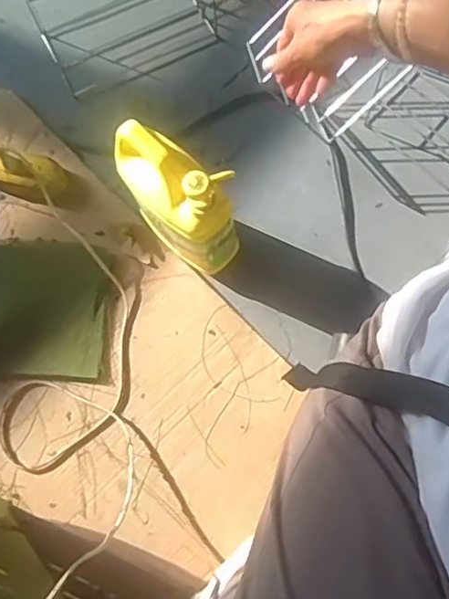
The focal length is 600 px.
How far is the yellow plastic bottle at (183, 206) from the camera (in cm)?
73.4
